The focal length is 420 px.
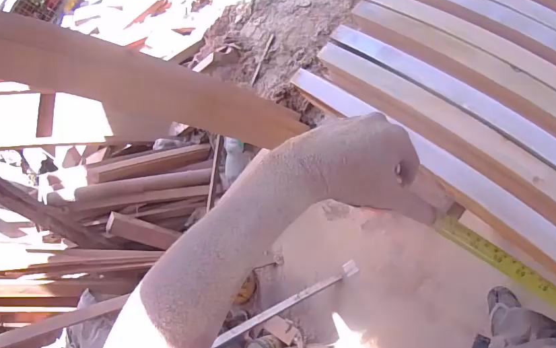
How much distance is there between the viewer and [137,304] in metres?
0.287

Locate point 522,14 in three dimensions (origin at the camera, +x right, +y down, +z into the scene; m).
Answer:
(0.329, -0.257, 0.503)

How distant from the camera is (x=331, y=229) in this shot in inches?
61.19

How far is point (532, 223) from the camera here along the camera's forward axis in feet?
1.319

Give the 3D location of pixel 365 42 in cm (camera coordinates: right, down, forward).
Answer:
(12.3, -20.8, 61.7)

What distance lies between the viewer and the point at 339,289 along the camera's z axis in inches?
58.70

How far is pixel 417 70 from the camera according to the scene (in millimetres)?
550

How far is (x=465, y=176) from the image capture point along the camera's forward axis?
475 millimetres

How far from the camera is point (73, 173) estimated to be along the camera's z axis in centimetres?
171.9

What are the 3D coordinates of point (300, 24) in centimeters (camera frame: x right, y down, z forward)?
(6.2, -70.3, 187.7)

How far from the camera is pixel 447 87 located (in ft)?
1.707

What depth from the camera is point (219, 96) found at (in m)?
1.674
